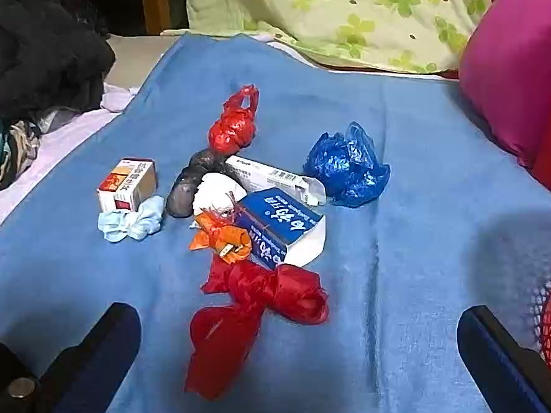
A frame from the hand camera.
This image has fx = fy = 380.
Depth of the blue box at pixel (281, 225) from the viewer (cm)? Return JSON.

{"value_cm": 36.9}

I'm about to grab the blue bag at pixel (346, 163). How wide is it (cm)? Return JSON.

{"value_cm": 7.1}

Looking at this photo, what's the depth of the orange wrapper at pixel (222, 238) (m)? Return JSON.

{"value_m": 0.385}

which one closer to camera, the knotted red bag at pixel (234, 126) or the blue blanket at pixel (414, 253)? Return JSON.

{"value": "blue blanket"}

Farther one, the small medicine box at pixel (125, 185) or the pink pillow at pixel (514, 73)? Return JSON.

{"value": "pink pillow"}

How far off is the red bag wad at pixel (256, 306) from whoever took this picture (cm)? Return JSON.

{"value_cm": 30.3}

